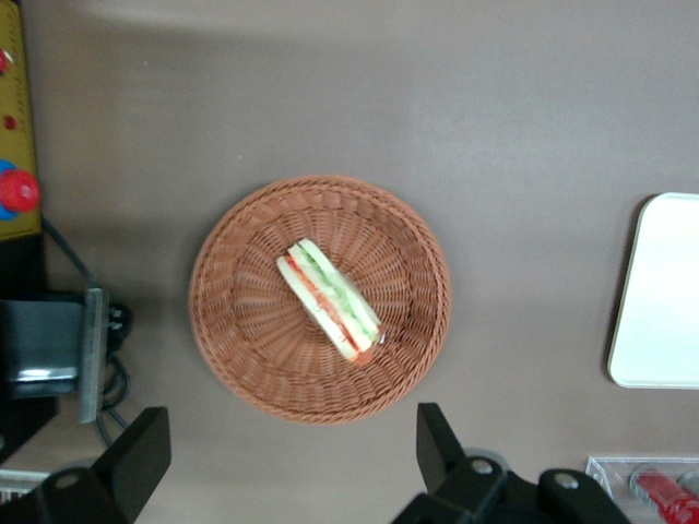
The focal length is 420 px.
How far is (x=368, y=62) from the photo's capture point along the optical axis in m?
0.477

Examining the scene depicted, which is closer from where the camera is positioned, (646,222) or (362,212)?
(362,212)

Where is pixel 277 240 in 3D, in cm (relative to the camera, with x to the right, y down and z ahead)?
(-8.7, -3.2, 49.6)

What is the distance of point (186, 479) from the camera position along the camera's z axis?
1.857ft

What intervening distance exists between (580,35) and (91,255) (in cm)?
62.7

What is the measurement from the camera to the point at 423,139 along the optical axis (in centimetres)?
49.9

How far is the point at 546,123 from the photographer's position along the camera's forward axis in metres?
0.507

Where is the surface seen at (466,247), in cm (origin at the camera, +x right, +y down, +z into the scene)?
(14.3, -2.6, 53.1)

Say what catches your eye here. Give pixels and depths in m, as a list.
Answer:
- basket (241, 361): 0.509 m
- sandwich (329, 300): 0.438 m
- tray (661, 296): 0.564 m

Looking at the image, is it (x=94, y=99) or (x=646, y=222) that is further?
(x=646, y=222)

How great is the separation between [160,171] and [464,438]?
20.59 inches

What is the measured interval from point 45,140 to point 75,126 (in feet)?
0.122

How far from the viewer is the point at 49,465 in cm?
54.9

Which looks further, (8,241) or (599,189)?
(599,189)

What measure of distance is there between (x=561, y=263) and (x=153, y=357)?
1.748 ft

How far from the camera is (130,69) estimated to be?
45.8cm

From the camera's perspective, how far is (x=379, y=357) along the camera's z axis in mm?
545

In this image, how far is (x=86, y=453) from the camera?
0.549 metres
